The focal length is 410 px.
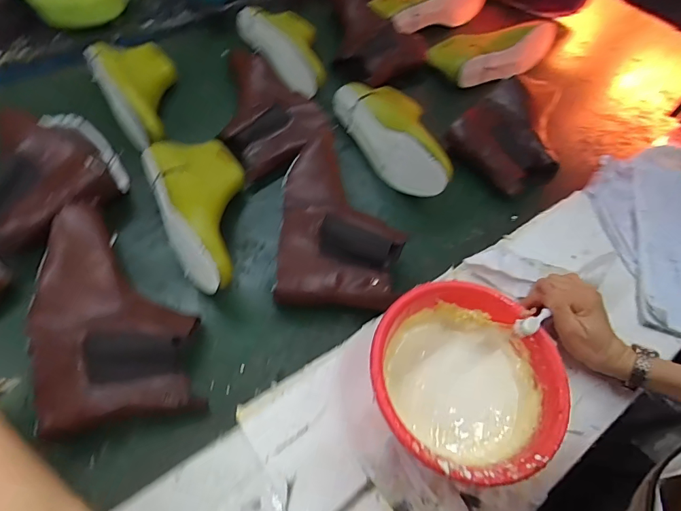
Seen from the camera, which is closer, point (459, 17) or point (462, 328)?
point (462, 328)

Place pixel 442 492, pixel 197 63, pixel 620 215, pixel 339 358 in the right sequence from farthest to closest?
1. pixel 197 63
2. pixel 620 215
3. pixel 339 358
4. pixel 442 492

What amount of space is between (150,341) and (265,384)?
0.14 meters

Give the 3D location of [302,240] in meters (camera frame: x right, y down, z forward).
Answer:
(-0.047, -0.018, 0.504)

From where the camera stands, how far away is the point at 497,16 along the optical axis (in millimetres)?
1018

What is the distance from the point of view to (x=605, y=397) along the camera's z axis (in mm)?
473

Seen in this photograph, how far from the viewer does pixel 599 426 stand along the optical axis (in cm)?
45.2

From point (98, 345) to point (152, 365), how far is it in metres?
0.06

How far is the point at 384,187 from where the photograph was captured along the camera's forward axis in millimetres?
650

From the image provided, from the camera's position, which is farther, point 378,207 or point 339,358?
point 378,207

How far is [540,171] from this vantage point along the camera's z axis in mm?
654

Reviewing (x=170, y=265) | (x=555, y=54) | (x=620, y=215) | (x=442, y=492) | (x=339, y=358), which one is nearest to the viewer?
(x=442, y=492)

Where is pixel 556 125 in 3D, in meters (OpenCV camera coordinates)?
(0.396, -0.239, 0.750)

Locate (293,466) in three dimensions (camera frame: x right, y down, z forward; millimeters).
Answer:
(-46, 207, 401)

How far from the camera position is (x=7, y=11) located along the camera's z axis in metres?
0.82

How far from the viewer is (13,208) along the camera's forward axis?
1.661 ft

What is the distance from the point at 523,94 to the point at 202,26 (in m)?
0.63

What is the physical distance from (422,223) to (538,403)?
0.30 m

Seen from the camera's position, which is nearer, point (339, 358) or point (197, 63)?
point (339, 358)

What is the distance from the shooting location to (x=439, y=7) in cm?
90.1

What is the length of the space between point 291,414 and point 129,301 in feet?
0.78

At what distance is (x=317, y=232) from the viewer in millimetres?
518

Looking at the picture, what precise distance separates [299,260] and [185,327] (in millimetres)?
153
